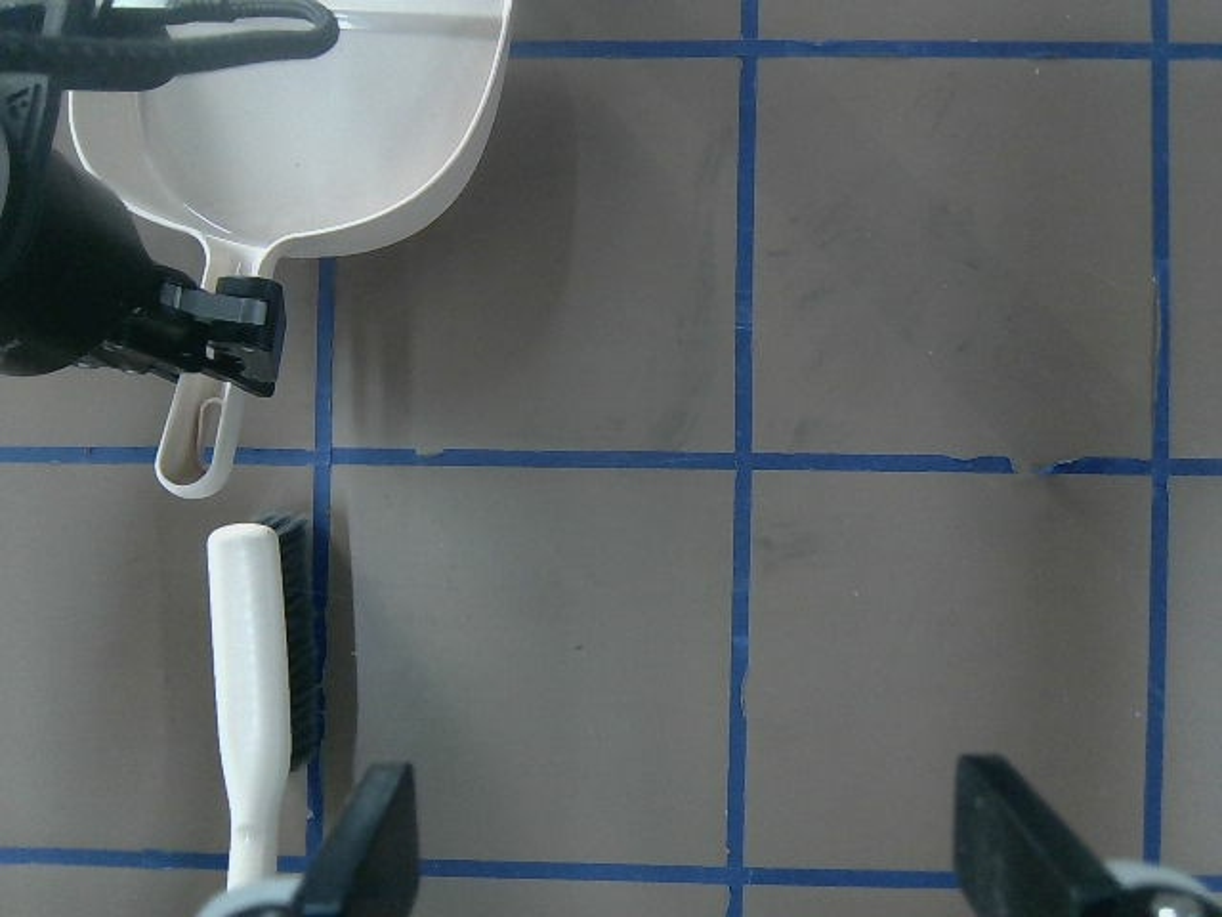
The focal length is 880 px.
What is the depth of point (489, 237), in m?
0.51
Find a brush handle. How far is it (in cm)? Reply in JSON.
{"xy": [243, 553], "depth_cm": 45.7}
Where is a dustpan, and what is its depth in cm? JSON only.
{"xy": [333, 153], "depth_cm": 50.4}
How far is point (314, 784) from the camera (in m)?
0.51
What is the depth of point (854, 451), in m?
0.51
